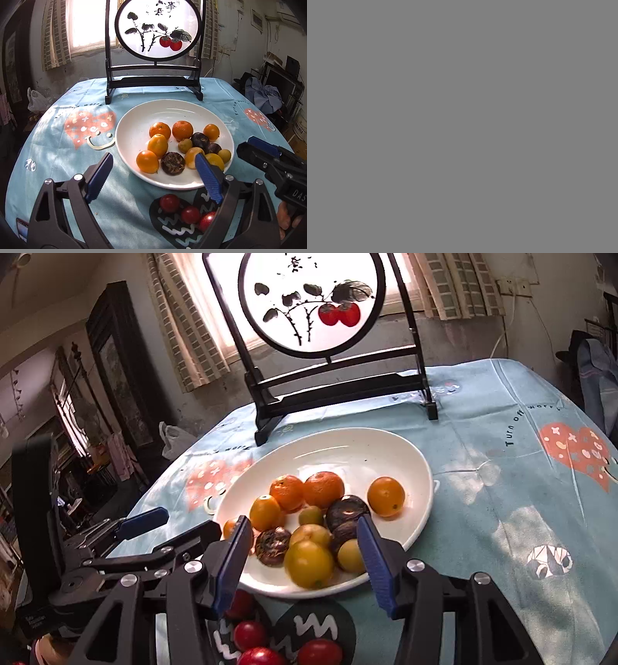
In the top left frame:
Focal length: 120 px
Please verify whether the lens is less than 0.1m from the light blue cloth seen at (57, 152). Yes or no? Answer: no
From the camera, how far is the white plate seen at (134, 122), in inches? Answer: Approximately 11.1in.
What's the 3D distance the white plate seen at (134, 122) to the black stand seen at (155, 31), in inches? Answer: 12.6in or so.
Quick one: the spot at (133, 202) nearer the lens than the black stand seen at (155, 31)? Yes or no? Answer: yes
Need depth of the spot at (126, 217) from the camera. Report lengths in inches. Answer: It's roughly 5.1in from the lens.
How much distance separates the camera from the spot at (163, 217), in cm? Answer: 13.5cm or so.
